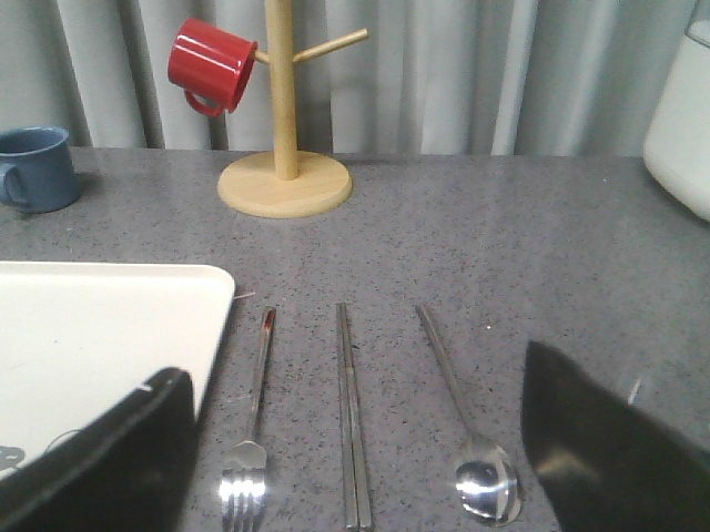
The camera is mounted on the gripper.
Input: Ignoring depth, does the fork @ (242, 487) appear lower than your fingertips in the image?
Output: Yes
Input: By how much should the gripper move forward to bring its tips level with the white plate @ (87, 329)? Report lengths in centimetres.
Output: Approximately 26.7 centimetres
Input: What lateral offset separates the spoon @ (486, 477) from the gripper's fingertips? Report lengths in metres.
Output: Right 0.074 metres
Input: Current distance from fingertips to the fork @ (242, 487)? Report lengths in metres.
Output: Approximately 0.222 metres
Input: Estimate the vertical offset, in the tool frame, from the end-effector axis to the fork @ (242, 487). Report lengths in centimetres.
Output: Down 15.8 centimetres
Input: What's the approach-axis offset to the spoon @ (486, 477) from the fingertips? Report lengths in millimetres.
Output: Approximately 156 millimetres
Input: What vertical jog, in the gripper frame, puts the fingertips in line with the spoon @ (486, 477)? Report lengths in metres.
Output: Down 0.163 metres
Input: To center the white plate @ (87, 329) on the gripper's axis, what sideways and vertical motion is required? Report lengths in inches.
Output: Left 8.0 inches, then down 5.0 inches
